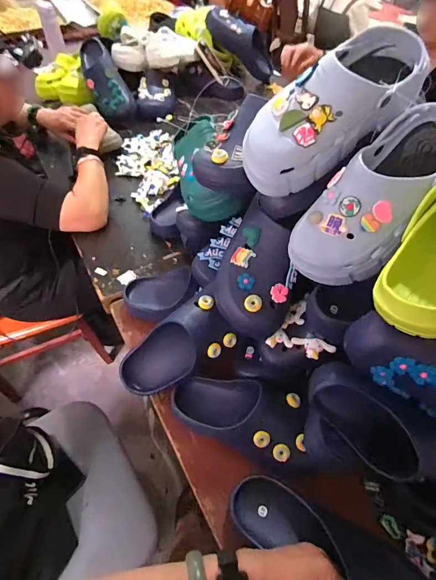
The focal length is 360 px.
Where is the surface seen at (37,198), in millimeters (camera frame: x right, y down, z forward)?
(-499, -253, 996)

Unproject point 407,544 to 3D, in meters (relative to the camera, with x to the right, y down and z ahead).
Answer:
(0.261, 0.351, 0.497)

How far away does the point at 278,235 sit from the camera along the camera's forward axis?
52.1 cm

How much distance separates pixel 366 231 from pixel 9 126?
35.54 inches

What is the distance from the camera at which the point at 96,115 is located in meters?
0.997

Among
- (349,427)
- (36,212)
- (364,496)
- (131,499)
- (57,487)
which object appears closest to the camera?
(349,427)

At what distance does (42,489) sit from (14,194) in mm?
736

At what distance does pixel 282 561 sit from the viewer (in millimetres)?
414

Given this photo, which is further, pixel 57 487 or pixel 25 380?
pixel 25 380

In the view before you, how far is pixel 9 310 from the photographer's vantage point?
114.4 centimetres

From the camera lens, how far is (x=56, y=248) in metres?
1.071

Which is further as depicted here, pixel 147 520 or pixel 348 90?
pixel 147 520

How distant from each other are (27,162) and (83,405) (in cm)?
67.8

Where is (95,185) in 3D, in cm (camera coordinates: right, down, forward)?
(-29.0, -24.7, 85.2)

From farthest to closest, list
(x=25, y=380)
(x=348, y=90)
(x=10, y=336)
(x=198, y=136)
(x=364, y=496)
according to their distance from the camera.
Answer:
(x=25, y=380) → (x=10, y=336) → (x=198, y=136) → (x=364, y=496) → (x=348, y=90)

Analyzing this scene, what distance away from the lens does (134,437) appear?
1.384 metres

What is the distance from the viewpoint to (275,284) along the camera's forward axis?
528 mm

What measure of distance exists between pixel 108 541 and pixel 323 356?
692 millimetres

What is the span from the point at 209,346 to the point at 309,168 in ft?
0.990

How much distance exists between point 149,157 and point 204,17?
0.670m

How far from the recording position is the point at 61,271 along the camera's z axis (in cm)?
111.3

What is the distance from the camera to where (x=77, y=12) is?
6.217ft

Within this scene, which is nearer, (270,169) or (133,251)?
(270,169)
